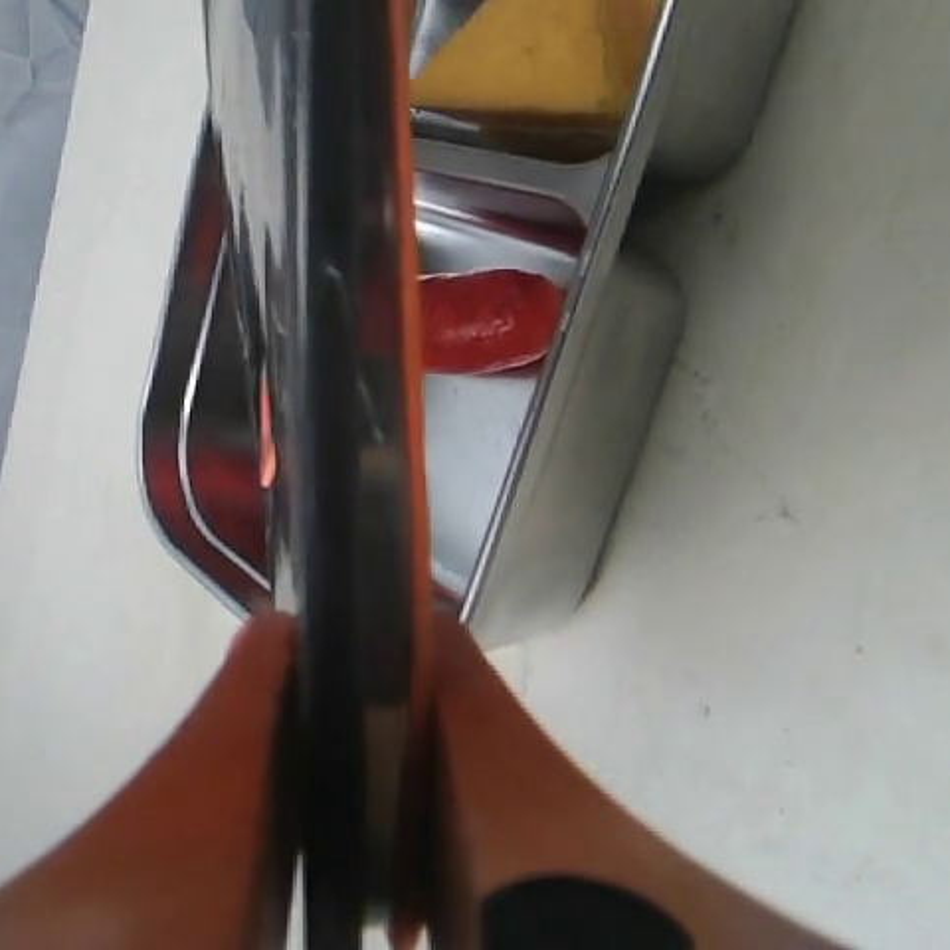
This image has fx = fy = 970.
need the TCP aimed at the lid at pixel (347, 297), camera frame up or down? up
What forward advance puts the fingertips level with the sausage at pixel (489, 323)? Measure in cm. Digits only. 14.9
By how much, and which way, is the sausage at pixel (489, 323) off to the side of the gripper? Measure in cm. 3.7 right
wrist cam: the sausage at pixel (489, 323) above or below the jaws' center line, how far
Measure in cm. 0.9 up
